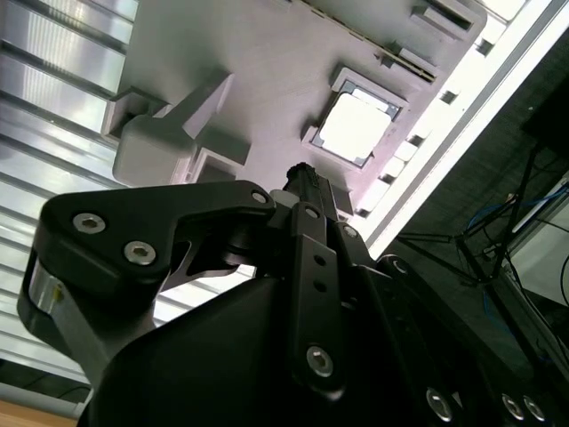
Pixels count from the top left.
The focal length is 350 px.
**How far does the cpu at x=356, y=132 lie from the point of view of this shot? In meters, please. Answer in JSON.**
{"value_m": 0.265}

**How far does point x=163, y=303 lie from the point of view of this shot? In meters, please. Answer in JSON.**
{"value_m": 0.400}

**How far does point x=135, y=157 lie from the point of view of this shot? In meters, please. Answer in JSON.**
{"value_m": 0.146}

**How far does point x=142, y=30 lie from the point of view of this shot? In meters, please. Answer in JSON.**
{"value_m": 0.248}

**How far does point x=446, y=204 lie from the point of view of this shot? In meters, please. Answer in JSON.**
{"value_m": 1.282}

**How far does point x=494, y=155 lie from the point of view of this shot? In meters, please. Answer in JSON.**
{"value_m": 1.176}

